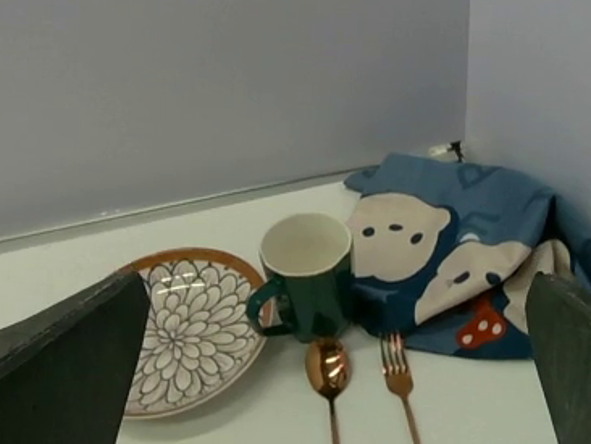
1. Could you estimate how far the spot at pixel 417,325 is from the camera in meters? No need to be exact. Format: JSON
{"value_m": 0.60}
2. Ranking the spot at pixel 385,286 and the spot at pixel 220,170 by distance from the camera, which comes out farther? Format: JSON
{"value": "spot at pixel 220,170"}
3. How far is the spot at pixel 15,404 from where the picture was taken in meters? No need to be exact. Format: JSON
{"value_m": 0.09}
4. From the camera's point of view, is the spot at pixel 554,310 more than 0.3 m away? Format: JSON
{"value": false}
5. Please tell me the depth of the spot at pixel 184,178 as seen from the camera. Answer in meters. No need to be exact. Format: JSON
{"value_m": 0.81}
